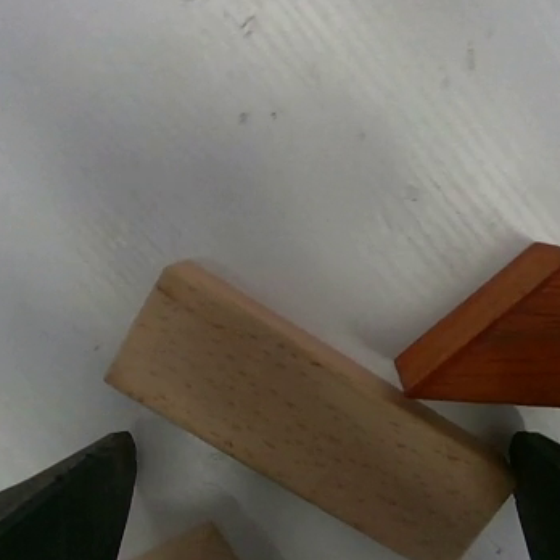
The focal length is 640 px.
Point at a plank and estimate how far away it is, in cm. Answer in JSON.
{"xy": [309, 436], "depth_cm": 13.3}
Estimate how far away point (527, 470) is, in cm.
13.6
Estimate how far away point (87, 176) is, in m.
0.14
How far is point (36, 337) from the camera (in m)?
0.14
